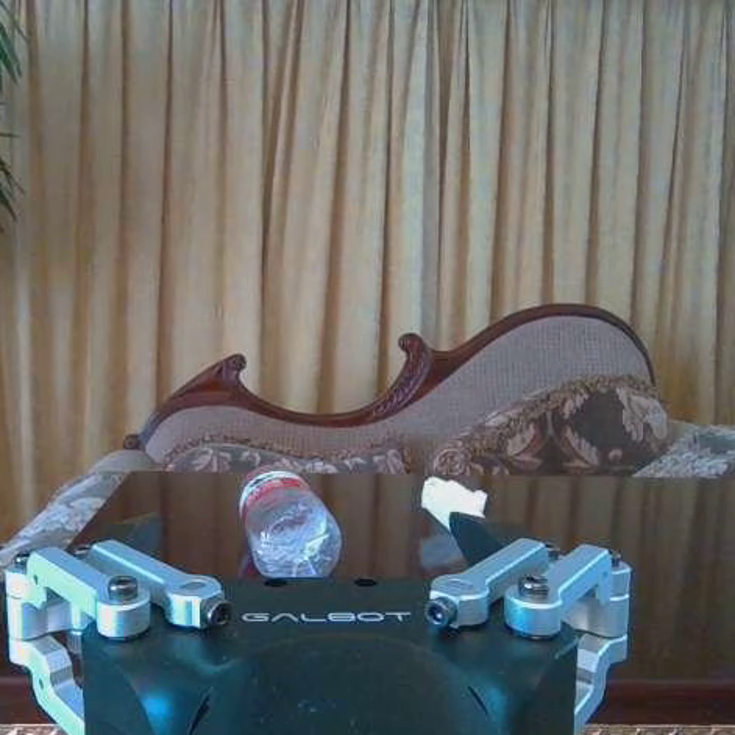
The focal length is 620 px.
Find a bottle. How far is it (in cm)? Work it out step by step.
Pixel: (289, 521)
Edges: (244, 524), (337, 524)
Span in pixels = 337 − 244 = 93 px
True span ≈ 7.0 cm
Distance = focal length × true span ÷ span in pixels = 620 × 7.0 ÷ 93 = 46.7 cm
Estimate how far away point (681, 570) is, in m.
0.49
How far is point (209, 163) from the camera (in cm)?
241.1
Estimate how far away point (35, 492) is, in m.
2.45
